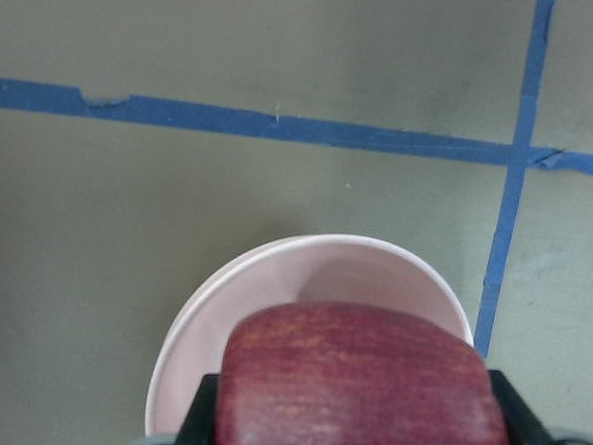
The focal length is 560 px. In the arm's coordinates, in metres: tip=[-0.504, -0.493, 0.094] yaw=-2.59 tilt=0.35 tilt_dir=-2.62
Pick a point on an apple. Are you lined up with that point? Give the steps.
Apple: at (364, 443)
Spot straight below the gripper: (351, 400)
Offset right in the image ≈ -0.013 m, after correcting for the viewing angle (in raw pixels, the point is right of the landing spot)
Offset up in the image ≈ 0.011 m, after correcting for the viewing angle (in raw pixels, the point is below the landing spot)
Image right, in the arm's axes = (cos(yaw), sin(yaw)) = (cos(-2.59), sin(-2.59)) = (-0.852, -0.524)
Image up, in the arm's axes = (-sin(yaw), cos(yaw)) = (0.524, -0.852)
Move = offset right * image right + offset up * image up = -0.013 * (-0.852, -0.524) + 0.011 * (0.524, -0.852) = (0.017, -0.003) m
Goal = tip + move = (-0.504, -0.493) + (0.017, -0.003) = (-0.487, -0.496) m
Distance to move = sqrt(0.017^2 + (-0.003)^2) = 0.017 m
Lined up (within 0.02 m)? 0.017 < 0.02, so yes
